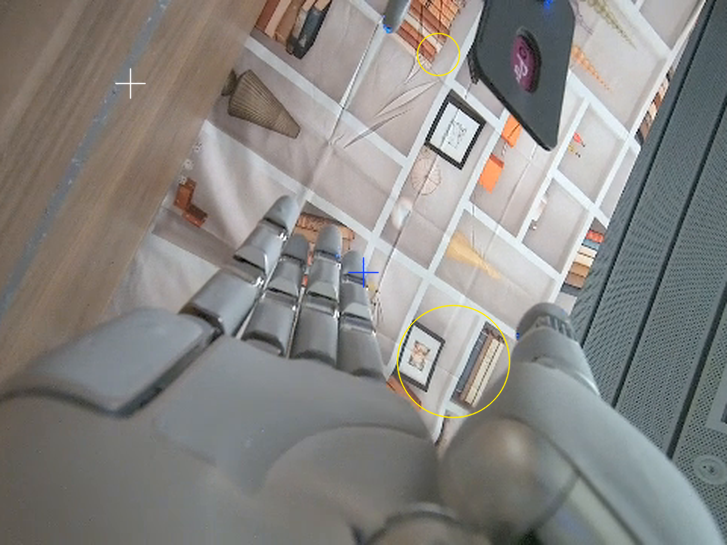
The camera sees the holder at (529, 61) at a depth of 17.3 cm.
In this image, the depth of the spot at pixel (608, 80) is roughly 79.8 cm.
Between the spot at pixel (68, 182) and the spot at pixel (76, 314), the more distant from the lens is the spot at pixel (76, 314).
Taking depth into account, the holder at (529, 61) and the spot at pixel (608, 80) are 83.1 cm apart.
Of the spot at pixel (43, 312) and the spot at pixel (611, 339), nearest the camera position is the spot at pixel (43, 312).
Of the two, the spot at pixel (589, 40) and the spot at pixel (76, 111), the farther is the spot at pixel (589, 40).
